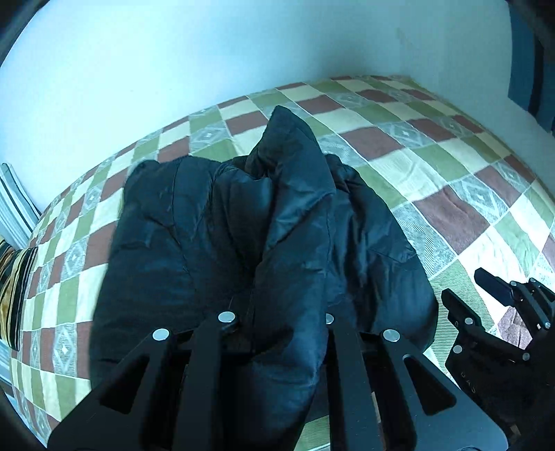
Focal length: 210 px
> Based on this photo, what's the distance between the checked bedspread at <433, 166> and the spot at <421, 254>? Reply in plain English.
distance from the checked bedspread at <433, 166> to the spot at <421, 254> is roughly 191 mm
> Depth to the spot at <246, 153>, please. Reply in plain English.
Relative to the camera, the spot at <246, 153> sits at a depth of 368 mm.
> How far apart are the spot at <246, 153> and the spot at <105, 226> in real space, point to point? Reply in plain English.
The vector from the spot at <246, 153> to the spot at <105, 226> has a length of 316 mm.
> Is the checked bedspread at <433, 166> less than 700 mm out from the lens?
Yes.
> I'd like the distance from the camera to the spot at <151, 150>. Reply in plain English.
The depth at the spot at <151, 150> is 456 mm.
